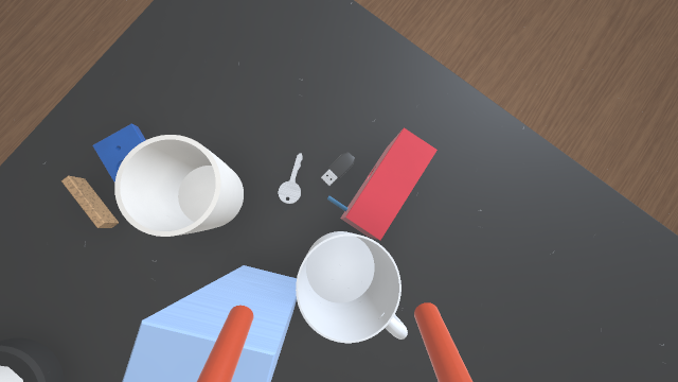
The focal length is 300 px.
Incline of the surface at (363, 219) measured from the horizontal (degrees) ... 1
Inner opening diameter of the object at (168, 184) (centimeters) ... 6.7
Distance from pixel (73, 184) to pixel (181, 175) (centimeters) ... 9.2
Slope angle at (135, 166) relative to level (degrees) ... 88
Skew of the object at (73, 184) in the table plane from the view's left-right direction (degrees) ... 50
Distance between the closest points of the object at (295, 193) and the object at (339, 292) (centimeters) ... 4.4
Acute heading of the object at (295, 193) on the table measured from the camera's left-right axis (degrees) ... 66
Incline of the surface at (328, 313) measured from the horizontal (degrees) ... 89
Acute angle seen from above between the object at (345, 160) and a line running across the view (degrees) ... 45
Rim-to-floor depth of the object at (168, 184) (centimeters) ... 7.8
